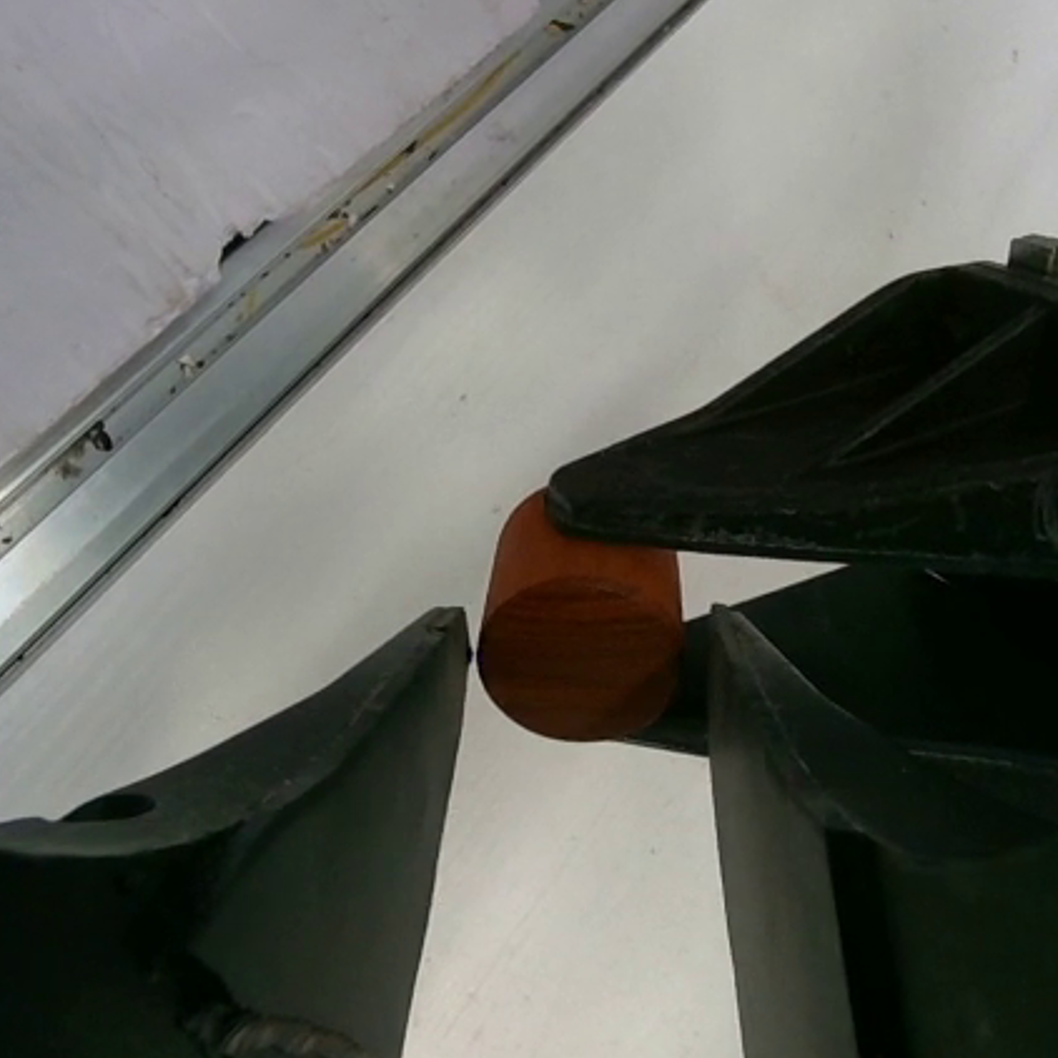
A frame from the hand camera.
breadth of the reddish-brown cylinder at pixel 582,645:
2.8 cm.
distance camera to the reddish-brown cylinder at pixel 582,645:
13.5 cm.
